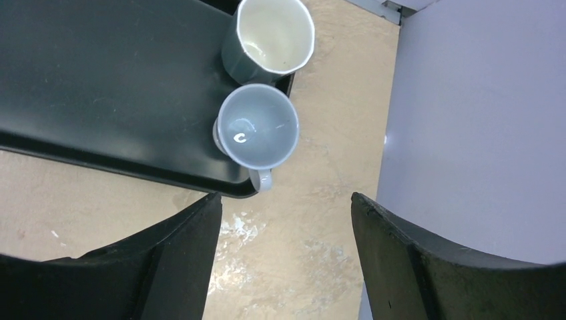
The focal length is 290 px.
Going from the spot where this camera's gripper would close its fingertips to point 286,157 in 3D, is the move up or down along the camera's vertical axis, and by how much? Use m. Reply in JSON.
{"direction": "up", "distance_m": 0.033}

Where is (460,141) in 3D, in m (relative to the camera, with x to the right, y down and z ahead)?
(0.233, -0.030, 0.391)

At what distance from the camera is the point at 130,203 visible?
1.087 feet

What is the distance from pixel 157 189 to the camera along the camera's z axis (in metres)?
0.342

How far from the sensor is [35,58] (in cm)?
29.1

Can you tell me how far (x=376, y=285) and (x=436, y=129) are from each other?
383 mm

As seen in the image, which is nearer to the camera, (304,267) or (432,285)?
(432,285)

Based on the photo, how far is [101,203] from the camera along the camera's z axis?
31.9 centimetres

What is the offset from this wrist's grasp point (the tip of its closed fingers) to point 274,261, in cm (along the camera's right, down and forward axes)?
(-1.8, 11.1, 25.8)

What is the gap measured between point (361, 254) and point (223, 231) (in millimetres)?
277

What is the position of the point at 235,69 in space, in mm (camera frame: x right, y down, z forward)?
(-58, -103, 315)

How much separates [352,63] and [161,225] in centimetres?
41.7

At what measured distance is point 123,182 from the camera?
1.074 feet

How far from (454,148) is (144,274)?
16.67 inches

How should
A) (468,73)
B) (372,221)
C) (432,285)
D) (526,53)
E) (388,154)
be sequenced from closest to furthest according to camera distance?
(432,285)
(372,221)
(526,53)
(468,73)
(388,154)

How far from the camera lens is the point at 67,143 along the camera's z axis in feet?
0.997

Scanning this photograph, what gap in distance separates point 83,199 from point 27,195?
48mm

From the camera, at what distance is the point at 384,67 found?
1.557 ft

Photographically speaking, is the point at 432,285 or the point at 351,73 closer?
the point at 432,285

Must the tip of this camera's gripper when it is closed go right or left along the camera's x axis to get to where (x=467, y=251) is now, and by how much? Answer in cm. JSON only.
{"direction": "right", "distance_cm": 4.9}

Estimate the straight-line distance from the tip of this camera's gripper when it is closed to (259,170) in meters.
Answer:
0.158

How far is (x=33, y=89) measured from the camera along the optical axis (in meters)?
0.291

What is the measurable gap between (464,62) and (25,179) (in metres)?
0.552

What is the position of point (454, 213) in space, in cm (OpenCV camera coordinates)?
(22.0, 6.6, 38.0)

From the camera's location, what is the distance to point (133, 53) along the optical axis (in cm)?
32.7

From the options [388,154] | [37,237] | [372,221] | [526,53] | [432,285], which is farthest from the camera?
[388,154]

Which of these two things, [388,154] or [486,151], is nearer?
[486,151]
